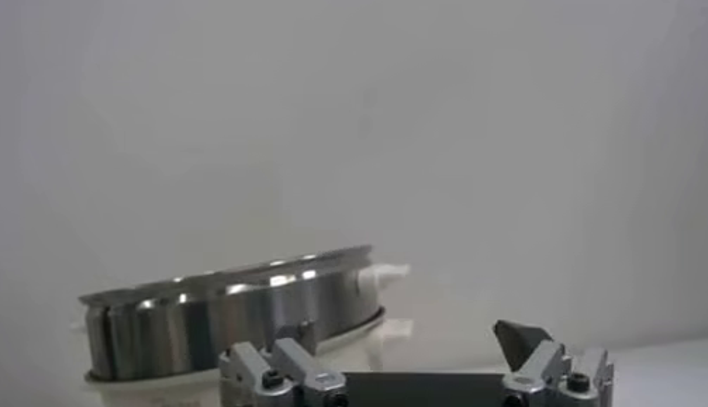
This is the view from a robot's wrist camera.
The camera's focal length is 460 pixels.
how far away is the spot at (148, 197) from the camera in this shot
89 cm

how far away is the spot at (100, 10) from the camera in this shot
90 cm

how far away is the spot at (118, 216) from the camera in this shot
91 cm

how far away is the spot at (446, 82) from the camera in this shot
74 cm

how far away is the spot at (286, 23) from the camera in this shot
81 cm

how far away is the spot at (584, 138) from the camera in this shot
69 cm

